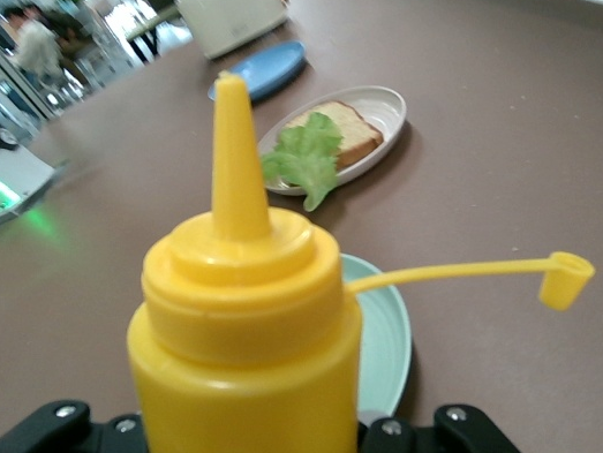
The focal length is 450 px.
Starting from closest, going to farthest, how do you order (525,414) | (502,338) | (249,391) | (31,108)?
1. (249,391)
2. (525,414)
3. (502,338)
4. (31,108)

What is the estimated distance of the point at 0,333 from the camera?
0.572 m

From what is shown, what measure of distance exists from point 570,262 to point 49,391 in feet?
1.570

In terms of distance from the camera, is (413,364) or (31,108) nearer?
(413,364)

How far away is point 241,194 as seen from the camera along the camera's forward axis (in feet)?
0.255

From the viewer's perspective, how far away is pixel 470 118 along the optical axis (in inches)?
18.48

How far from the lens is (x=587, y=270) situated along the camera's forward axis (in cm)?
27.1

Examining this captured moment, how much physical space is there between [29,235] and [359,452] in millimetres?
845

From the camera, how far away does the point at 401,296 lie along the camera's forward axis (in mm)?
340

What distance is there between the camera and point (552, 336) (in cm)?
26.9

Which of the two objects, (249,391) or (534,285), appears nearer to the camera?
(249,391)

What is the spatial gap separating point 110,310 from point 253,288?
0.484 m

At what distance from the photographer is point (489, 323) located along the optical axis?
0.960 feet

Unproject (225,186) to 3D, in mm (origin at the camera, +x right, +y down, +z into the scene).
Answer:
(-13, -7, 78)

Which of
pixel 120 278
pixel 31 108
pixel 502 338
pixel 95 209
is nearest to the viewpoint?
pixel 502 338

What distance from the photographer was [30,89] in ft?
4.868

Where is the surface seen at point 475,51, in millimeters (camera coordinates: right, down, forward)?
(226, -228, 575)

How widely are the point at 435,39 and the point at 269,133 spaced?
0.942ft

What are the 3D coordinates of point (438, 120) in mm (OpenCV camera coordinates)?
(152, -118, 493)

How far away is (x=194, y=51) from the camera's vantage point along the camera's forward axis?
131.2 cm

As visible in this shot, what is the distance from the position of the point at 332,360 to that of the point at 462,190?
0.351m

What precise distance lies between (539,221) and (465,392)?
0.148m
